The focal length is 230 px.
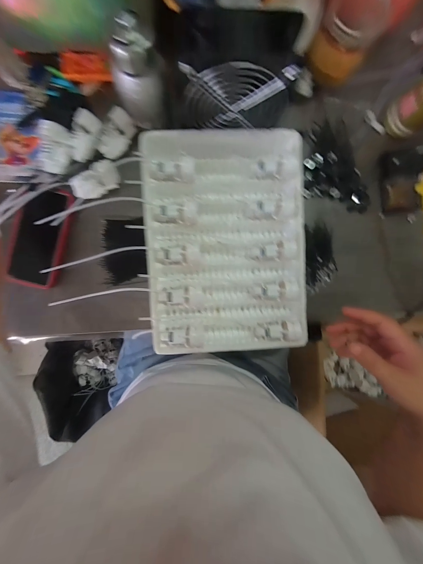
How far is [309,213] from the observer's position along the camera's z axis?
40.3cm

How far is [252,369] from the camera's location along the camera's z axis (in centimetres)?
46.1

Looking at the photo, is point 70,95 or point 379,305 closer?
point 70,95

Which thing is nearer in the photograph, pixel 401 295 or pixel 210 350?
pixel 210 350

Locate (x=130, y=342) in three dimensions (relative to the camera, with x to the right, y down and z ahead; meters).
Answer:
(-0.177, 0.131, 0.493)

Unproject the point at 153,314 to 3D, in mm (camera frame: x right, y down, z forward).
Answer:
(-91, 50, 352)

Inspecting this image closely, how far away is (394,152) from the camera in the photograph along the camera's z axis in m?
0.383

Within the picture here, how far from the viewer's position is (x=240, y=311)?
395mm

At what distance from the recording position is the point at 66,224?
0.366 m

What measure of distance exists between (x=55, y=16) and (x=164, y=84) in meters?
0.143

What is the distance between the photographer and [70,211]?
362 mm

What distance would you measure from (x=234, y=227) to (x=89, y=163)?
0.253 metres

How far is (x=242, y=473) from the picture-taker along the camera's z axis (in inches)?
7.78

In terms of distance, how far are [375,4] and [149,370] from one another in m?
0.669

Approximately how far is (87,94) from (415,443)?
0.689 metres

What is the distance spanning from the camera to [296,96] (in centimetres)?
38.0

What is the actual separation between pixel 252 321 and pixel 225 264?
0.350ft

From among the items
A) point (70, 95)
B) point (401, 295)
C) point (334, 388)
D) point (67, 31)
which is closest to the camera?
point (67, 31)

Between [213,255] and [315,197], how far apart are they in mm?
207

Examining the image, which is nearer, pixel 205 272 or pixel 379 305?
pixel 205 272

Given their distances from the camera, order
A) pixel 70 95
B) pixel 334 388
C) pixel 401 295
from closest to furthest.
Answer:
pixel 70 95 < pixel 401 295 < pixel 334 388

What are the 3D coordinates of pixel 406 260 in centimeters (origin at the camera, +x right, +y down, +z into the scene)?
(40.1, -4.5, 46.6)

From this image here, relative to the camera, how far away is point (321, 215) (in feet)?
1.324
